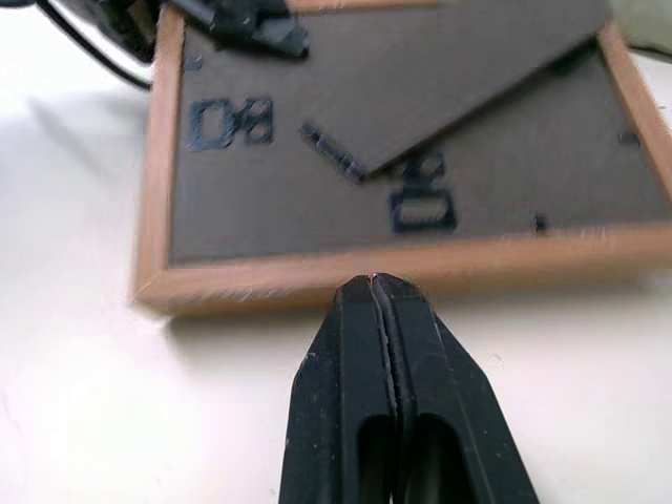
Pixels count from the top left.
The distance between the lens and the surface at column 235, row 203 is 12.5 cm.
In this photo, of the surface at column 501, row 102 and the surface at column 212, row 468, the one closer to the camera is the surface at column 212, row 468.
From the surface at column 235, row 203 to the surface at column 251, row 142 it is 2.3 cm.
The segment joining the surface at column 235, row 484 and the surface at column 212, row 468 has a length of 0.8 cm.
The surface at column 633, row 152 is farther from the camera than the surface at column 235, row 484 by 3.5 cm.
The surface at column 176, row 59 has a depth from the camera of 15.3 cm.
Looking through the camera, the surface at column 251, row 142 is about 13.3 cm away.
